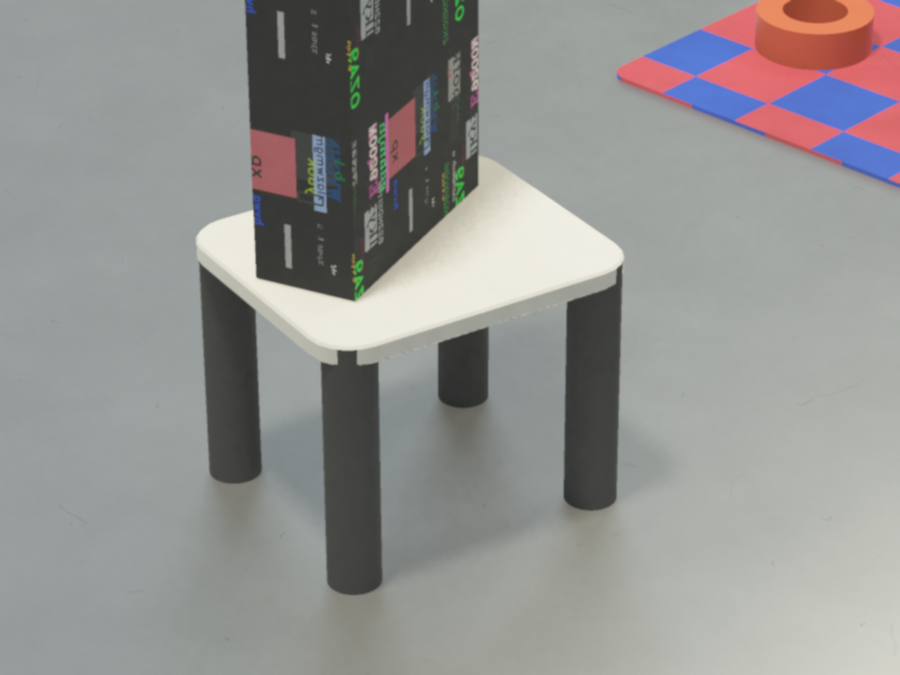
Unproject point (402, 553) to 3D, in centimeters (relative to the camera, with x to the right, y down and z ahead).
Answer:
(-1.7, 7.9, 114.9)

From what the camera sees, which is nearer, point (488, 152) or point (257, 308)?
point (257, 308)

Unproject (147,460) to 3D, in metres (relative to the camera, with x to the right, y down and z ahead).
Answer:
(-0.116, 0.047, 1.206)

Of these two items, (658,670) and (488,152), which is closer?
(658,670)

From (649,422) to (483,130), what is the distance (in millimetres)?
269

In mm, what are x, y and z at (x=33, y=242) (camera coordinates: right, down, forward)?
(-181, -41, 1362)

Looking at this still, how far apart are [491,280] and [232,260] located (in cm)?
9.5

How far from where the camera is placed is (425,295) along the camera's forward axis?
1107mm

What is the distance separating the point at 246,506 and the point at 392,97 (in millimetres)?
179

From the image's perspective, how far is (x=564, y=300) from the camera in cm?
111.7

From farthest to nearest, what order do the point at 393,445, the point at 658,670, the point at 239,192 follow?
the point at 239,192, the point at 393,445, the point at 658,670

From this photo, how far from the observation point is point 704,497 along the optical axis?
1.182 metres

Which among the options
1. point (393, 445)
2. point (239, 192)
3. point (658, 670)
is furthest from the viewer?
point (239, 192)

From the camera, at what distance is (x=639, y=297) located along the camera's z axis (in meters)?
1.317

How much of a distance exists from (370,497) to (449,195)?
0.123m

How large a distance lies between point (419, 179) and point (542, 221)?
5.4 cm

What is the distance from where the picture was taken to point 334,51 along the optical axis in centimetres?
105.7

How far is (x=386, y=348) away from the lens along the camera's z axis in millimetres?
1081

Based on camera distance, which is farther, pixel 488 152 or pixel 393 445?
pixel 488 152

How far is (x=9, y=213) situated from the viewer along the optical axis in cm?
138.6

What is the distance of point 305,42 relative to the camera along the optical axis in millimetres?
1061

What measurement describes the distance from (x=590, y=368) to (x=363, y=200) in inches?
4.49

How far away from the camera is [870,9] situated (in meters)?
1.523
